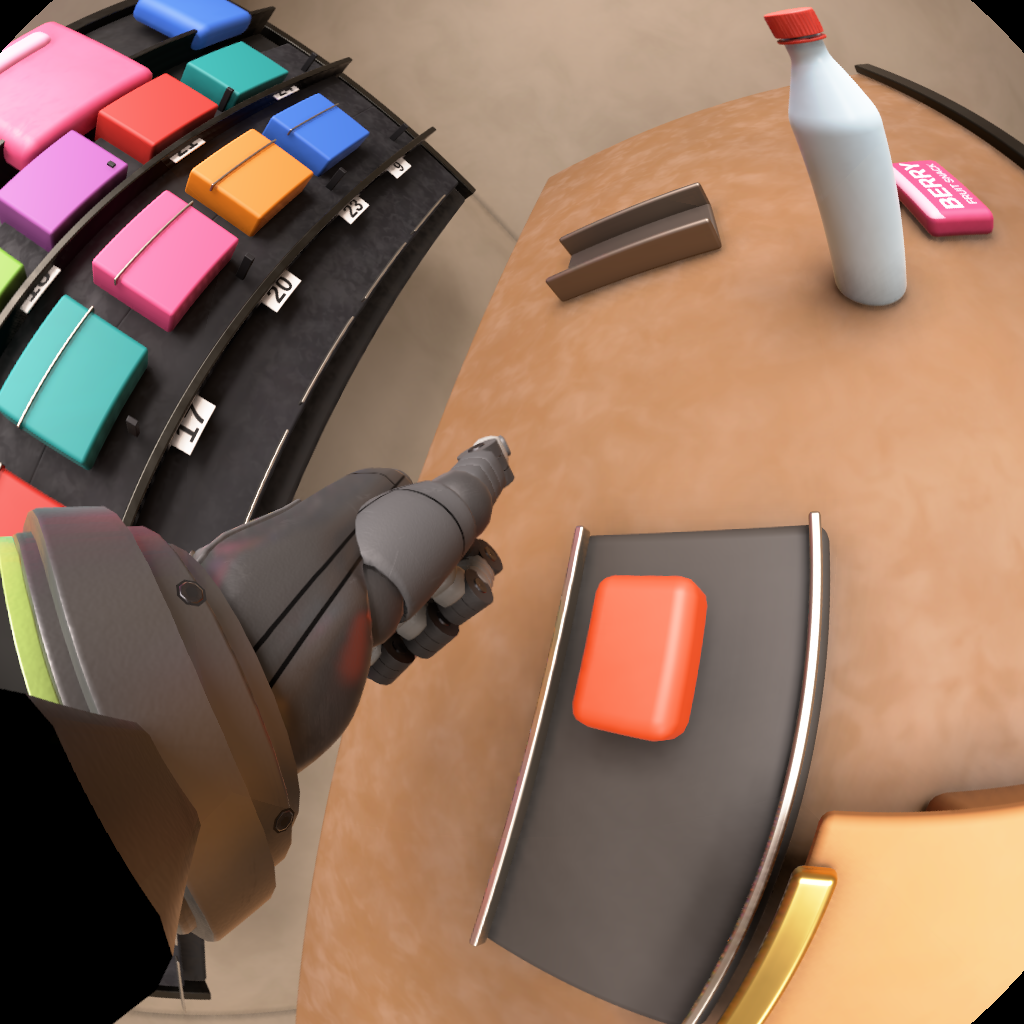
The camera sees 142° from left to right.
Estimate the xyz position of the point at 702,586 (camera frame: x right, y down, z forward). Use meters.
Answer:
(0.090, 0.035, 0.179)

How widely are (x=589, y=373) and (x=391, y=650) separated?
0.926 feet

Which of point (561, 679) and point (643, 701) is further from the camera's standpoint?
point (561, 679)

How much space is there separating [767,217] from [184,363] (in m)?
0.823

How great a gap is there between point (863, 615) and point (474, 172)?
2838mm

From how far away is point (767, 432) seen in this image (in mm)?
204

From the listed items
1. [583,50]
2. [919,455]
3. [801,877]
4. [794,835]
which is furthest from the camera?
[583,50]

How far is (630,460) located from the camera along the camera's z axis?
0.261 m

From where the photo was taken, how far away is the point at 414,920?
0.192 metres

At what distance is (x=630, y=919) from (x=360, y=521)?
20.6cm

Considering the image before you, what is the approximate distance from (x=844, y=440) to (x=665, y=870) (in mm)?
229

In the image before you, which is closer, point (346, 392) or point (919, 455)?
point (919, 455)

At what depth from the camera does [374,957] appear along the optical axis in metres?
0.187

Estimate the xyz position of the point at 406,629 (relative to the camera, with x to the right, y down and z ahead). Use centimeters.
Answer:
(-2.9, 3.3, 10.9)

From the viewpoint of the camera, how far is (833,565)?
15.4cm

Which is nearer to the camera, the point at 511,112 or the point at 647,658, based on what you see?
the point at 647,658

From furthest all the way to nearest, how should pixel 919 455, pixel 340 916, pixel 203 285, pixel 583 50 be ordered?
pixel 583 50 → pixel 203 285 → pixel 340 916 → pixel 919 455

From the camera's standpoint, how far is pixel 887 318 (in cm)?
16.6

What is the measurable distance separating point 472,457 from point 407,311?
76.05 inches

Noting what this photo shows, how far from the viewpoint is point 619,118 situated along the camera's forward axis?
4.726 ft

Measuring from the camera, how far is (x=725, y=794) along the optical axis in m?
0.128

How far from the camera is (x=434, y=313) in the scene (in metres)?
1.871

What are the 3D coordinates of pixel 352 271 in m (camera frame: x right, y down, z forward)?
(-0.351, -0.530, 0.761)
